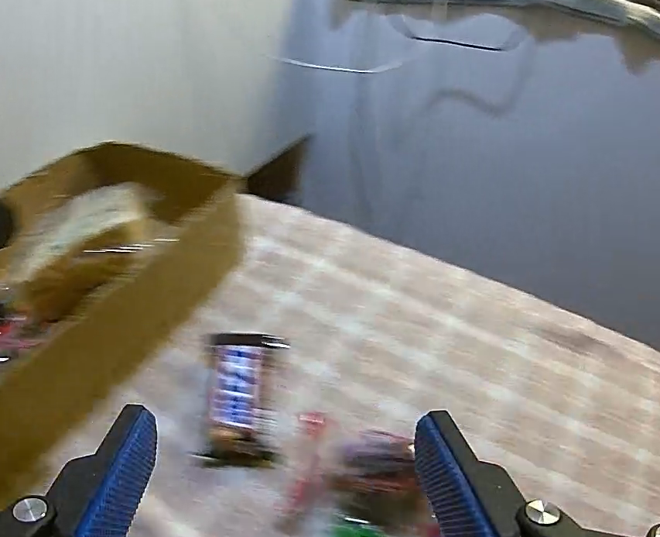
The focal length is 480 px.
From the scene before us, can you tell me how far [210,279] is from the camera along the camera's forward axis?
0.299 meters

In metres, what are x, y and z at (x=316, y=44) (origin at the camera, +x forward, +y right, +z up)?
(0.703, -0.015, 0.356)

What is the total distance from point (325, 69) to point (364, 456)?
67.0cm

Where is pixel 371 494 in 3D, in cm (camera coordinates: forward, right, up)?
(17.9, 1.9, -9.2)

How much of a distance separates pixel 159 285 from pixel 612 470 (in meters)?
0.269

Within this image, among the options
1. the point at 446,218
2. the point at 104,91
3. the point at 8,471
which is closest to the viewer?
the point at 8,471

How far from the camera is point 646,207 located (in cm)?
56.6

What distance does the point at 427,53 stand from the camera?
62.8cm

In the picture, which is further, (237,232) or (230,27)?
(230,27)

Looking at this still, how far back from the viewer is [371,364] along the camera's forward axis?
0.863 ft

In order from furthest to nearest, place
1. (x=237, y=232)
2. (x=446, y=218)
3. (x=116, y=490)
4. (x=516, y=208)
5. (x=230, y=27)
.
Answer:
1. (x=446, y=218)
2. (x=516, y=208)
3. (x=230, y=27)
4. (x=237, y=232)
5. (x=116, y=490)

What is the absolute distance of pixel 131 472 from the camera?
88mm

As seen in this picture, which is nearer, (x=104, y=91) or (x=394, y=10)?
(x=104, y=91)

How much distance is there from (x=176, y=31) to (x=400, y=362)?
17.05 inches

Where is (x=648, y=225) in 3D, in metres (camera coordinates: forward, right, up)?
(0.576, 0.460, 0.066)

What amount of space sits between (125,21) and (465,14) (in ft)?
1.410

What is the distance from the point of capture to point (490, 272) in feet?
2.520

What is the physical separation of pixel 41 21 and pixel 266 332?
0.339 metres

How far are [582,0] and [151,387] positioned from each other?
0.622 meters

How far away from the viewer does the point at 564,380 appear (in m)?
0.255

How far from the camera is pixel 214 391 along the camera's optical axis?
223 millimetres

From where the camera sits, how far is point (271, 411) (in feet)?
0.777
